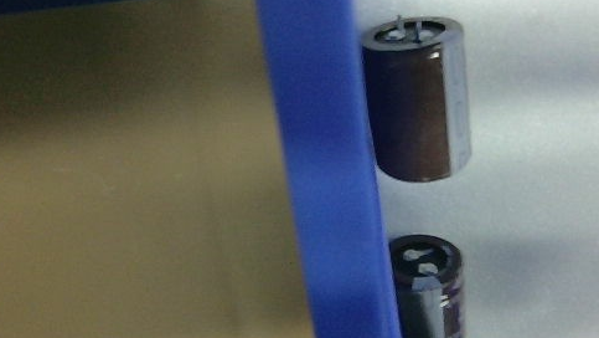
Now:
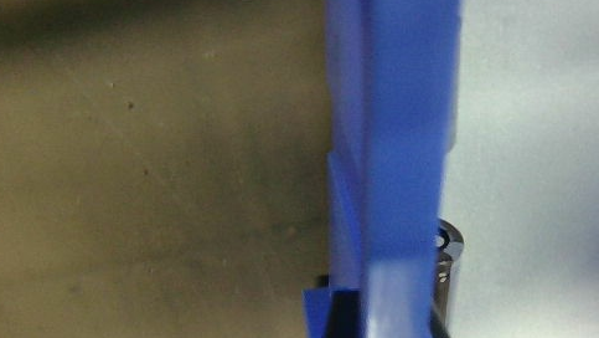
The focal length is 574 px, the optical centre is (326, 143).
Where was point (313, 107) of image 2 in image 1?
out of view
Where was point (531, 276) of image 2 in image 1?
out of view
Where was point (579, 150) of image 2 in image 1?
out of view
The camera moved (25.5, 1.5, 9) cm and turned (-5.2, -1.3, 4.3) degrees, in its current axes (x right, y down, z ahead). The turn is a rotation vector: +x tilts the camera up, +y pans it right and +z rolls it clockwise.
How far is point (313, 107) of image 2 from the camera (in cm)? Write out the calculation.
Match in image 1: out of view, so can't triangulate
Depth by eye ≈ 24.6 cm
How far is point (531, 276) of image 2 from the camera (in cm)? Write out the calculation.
Match in image 1: out of view, so can't triangulate
Depth by eye ≈ 30.0 cm
